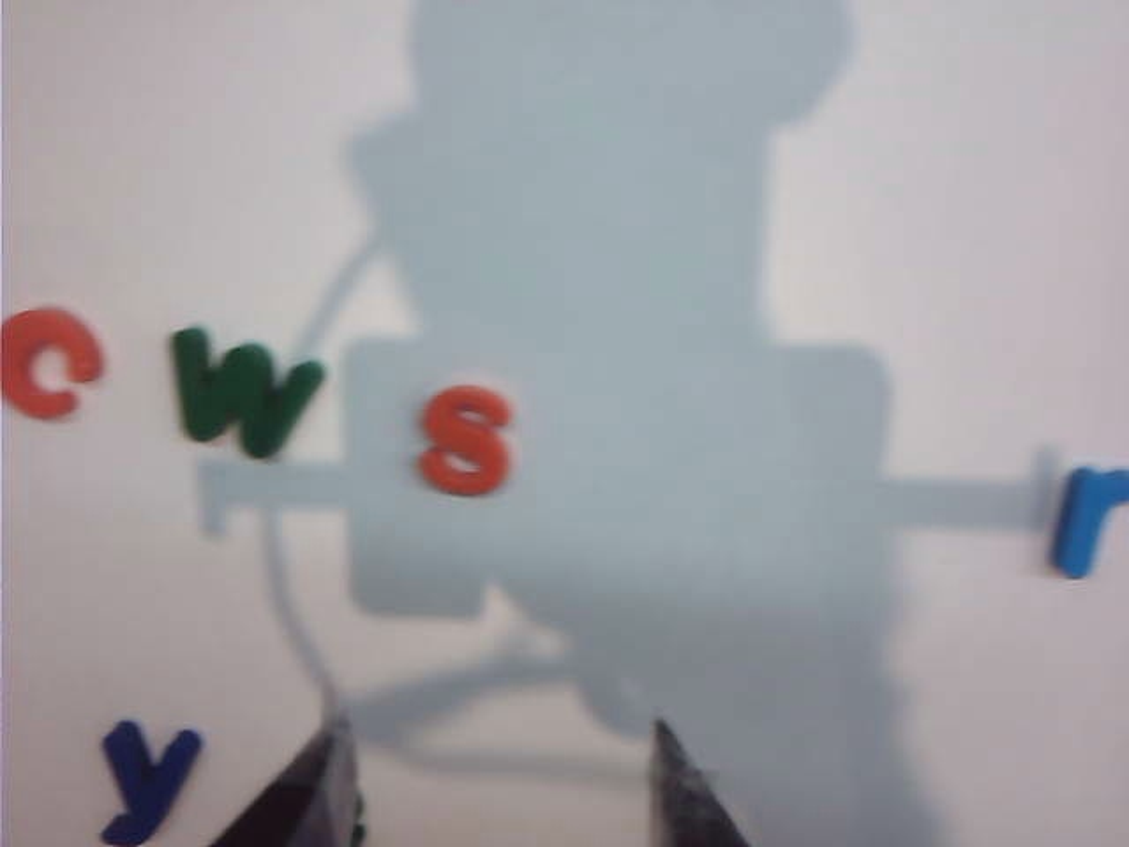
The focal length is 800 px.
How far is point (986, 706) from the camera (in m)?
0.186
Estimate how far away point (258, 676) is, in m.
0.195
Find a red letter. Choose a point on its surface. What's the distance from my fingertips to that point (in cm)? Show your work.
Where the fingertips would meet: at (499, 733), depth ≈ 9.6 cm
Red letter: at (461, 436), depth ≈ 17.5 cm
Forward = object depth − fingertip depth = 17.5 − 9.6 = 7.9 cm
Right of the fingertips ≈ -1.6 cm
Down from the fingertips ≈ -3.4 cm
Straight-line distance = √(forward² + right² + down²) = √(7.9² + (-1.6)² + (-3.4)²) = 8.7 cm
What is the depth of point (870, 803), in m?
0.193
